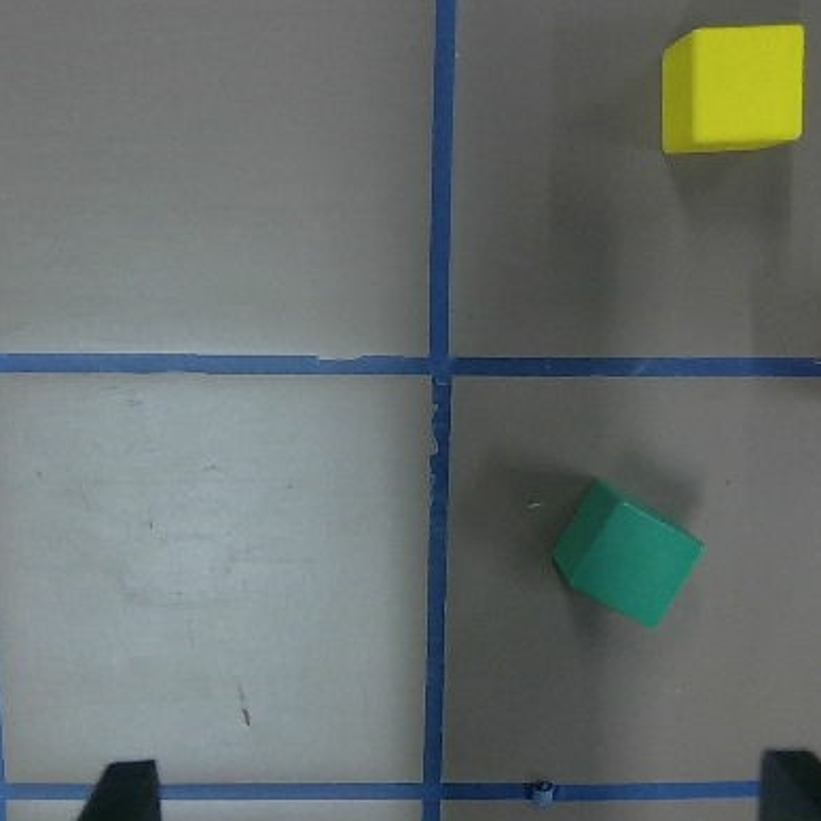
To line the gripper up with the green cube at (x=621, y=553), it needs to move 10.2 cm right.
The move that takes the tool tip to the yellow cube at (x=731, y=77), in its own frame, is 14.2 cm right, 17.9 cm up and 29.6 cm forward.
Ignoring sideways offset, the green cube at (x=621, y=553) is ahead of the fingertips along the gripper's axis by 30.7 cm.
